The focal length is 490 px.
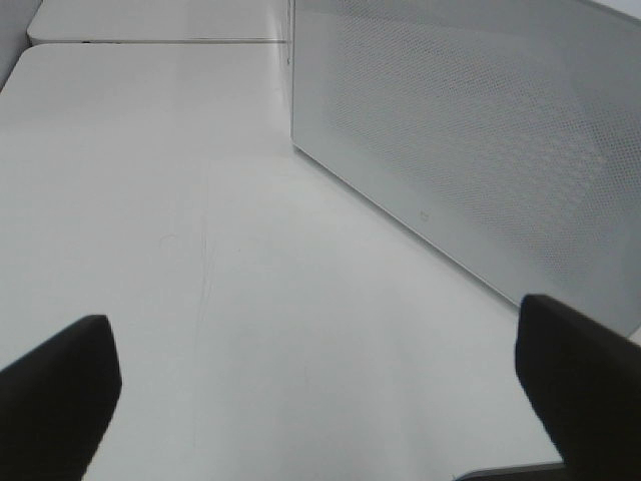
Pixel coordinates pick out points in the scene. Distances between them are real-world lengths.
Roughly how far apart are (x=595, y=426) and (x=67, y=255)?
442mm

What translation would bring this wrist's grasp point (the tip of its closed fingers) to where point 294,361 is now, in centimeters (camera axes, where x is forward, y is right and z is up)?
(26.3, -1.8, -7.9)

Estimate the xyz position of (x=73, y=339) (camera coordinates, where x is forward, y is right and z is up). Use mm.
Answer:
(103, -51, -25)

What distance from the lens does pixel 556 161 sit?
0.32 meters

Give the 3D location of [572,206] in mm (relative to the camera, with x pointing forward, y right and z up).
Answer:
(327, 166, 8)

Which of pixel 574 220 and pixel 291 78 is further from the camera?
pixel 291 78

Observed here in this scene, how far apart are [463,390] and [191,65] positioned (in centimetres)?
50.7

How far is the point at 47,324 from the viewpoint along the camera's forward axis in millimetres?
395

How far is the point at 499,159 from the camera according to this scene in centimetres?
35.2

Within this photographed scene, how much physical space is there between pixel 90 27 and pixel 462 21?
57.0 centimetres

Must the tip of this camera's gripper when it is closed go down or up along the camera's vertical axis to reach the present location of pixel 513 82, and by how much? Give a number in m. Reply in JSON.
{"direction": "up", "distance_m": 0.117}

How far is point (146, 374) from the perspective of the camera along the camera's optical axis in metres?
0.37

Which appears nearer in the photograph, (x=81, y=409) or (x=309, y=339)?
(x=81, y=409)

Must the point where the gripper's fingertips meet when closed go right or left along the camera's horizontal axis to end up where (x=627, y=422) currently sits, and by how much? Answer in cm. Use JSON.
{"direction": "right", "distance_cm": 5.2}

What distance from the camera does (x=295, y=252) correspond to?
17.90 inches

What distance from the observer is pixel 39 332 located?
0.39 meters

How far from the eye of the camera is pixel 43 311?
40.3 centimetres

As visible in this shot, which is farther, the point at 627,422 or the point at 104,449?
the point at 104,449

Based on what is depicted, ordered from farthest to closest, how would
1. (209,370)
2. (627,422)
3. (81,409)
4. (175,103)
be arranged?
(175,103), (209,370), (81,409), (627,422)

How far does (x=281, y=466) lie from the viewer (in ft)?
1.10

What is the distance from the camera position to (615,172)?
0.965 ft

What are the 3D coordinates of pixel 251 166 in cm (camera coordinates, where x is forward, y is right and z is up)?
(52.7, -7.1, 5.5)

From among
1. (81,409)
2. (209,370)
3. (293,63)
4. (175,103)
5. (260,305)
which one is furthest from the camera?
(175,103)

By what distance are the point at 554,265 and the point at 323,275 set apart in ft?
0.61

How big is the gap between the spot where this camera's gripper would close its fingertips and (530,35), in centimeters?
25.2

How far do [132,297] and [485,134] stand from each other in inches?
12.07

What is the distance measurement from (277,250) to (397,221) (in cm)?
12.2
